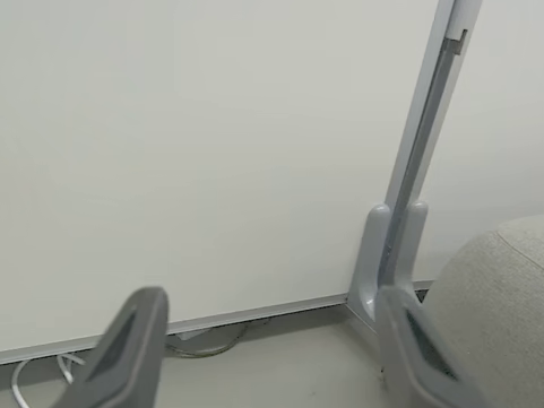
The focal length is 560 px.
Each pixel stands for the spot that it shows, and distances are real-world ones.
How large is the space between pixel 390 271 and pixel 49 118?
1.907 feet

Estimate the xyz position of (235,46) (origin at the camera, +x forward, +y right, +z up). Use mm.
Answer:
(642, -41, 176)

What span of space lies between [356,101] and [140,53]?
11.39 inches

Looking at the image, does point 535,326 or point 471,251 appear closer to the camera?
point 535,326

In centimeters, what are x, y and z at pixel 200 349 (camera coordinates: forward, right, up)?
(84.3, -11.3, -22.8)

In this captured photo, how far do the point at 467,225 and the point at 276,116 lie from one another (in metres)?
0.448

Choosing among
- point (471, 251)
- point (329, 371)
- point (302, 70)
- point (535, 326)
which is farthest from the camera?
point (329, 371)

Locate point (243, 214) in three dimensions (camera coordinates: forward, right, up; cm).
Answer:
(74.4, -3.9, -1.4)

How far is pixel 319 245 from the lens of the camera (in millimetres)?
828

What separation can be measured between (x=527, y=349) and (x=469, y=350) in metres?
0.073

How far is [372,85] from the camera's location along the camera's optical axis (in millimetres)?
747

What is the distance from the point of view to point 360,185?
814 millimetres

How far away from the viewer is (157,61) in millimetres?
610

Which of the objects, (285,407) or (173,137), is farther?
(285,407)

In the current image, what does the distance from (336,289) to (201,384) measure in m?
0.264

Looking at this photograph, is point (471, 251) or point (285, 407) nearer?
point (471, 251)

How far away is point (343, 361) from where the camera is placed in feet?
2.847

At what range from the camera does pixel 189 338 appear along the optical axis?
86.4 cm

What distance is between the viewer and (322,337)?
91.8 centimetres

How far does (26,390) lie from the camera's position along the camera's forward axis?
2.359 ft

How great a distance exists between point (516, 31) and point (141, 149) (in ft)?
1.832

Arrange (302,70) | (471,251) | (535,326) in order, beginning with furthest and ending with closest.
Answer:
(302,70) > (471,251) > (535,326)

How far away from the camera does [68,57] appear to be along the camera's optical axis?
0.570m
